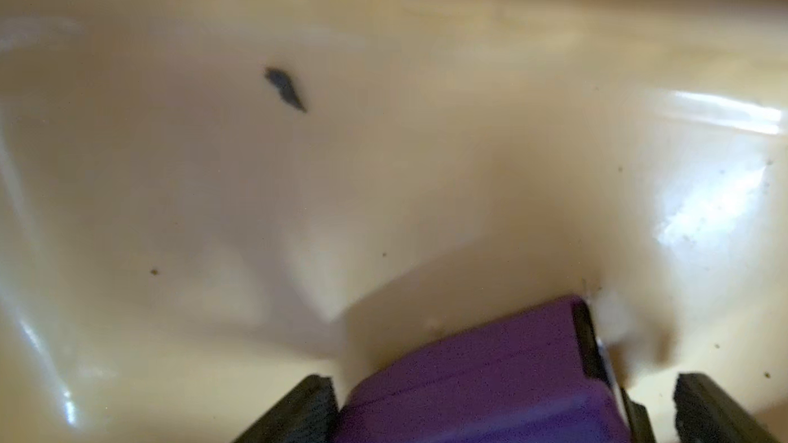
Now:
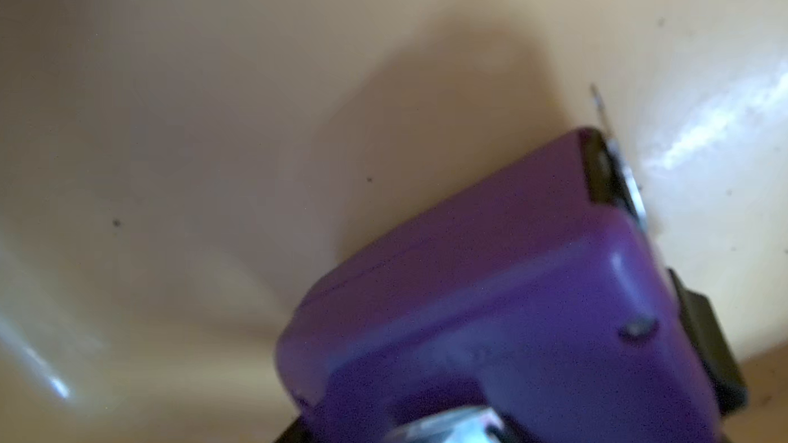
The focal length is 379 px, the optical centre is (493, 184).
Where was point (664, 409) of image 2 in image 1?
moved
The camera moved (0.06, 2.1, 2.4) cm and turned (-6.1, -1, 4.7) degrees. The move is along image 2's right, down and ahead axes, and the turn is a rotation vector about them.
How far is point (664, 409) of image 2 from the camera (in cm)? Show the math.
Same point in image 1: it moved, so can't triangulate
Depth by eye ≈ 5.4 cm
